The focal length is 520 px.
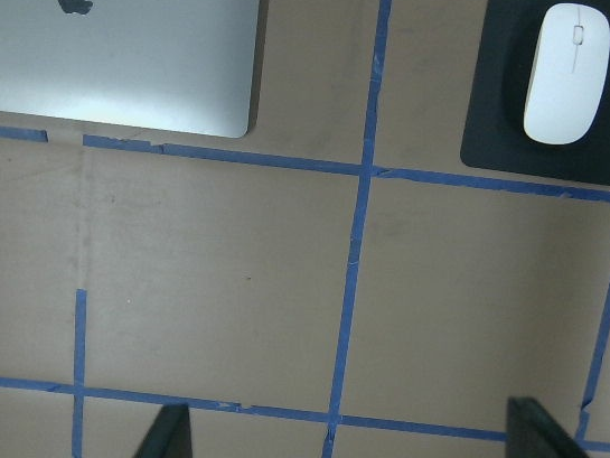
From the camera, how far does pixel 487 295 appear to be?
47.6cm

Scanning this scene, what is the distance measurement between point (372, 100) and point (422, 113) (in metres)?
0.045

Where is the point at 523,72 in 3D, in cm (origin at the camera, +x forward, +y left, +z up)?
(43.7, -18.4, 13.2)

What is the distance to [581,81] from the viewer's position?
41.4cm

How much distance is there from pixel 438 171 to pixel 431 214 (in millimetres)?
38

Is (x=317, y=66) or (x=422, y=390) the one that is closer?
(x=317, y=66)

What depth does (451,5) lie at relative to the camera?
42.8cm

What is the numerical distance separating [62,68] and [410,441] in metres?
0.464

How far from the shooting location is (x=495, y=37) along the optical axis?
0.432 metres

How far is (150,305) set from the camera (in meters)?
0.486

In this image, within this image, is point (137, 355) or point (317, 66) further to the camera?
point (137, 355)

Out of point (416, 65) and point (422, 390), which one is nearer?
point (416, 65)

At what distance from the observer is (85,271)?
481 millimetres

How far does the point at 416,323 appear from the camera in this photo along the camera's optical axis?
0.482 meters

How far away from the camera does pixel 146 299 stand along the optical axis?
48.5 centimetres

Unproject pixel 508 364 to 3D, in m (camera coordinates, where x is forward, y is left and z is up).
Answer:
(0.488, -0.191, -0.127)

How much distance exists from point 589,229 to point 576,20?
17.7 centimetres

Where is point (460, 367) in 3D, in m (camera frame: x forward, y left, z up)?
(0.490, -0.146, -0.130)

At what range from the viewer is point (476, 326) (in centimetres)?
48.2

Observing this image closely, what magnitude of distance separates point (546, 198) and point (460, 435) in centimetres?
23.8

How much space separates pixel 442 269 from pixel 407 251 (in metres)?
0.036
